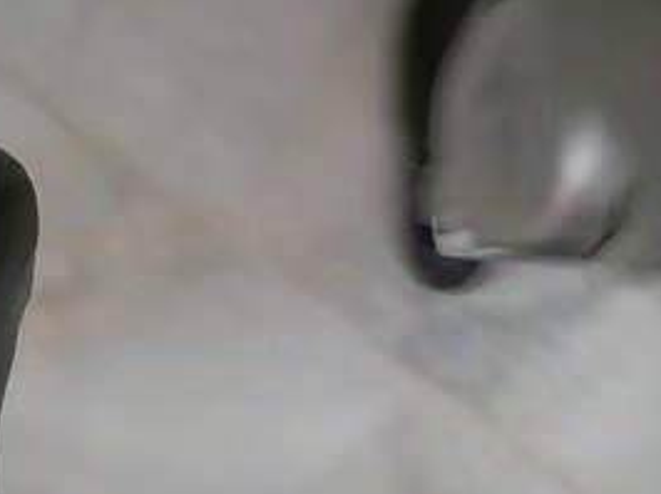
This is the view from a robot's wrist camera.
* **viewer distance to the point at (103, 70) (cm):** 58.7
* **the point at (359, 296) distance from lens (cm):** 62.1
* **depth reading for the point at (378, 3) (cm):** 57.4
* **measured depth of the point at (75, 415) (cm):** 64.5
